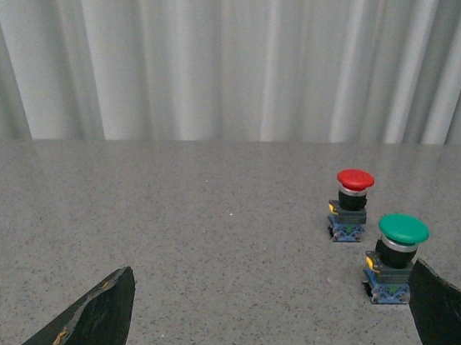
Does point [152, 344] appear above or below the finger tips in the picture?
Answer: Point [152, 344] appears below the finger tips in the picture.
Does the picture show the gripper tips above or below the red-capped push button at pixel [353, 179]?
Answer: The gripper tips appear below the red-capped push button at pixel [353, 179] in the picture.
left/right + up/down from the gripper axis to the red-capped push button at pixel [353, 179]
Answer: To center the red-capped push button at pixel [353, 179] on the tool axis, the gripper moves 112 mm right and 77 mm down.
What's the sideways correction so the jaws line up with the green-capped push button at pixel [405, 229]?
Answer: Seen from the wrist camera, the green-capped push button at pixel [405, 229] is offset from the fingertips by 124 mm right.
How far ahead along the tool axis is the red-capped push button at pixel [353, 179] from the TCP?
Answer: The approach-axis offset between the TCP and the red-capped push button at pixel [353, 179] is 228 mm.
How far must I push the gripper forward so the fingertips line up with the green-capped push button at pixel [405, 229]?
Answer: The green-capped push button at pixel [405, 229] lies ahead of the gripper tips, along the gripper axis, by 137 mm.
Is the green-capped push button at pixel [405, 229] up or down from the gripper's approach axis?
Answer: To aim directly at the green-capped push button at pixel [405, 229], the end effector must shift, in its own frame, down.
